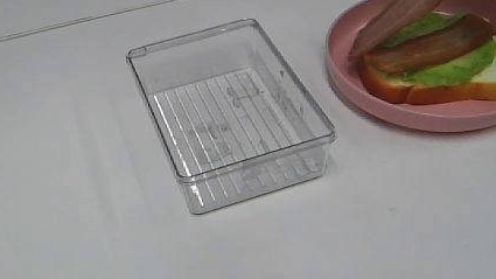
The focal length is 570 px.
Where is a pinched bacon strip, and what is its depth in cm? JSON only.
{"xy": [435, 48], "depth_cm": 54.2}
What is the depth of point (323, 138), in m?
0.45
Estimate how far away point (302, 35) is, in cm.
63.0
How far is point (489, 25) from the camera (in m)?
0.55
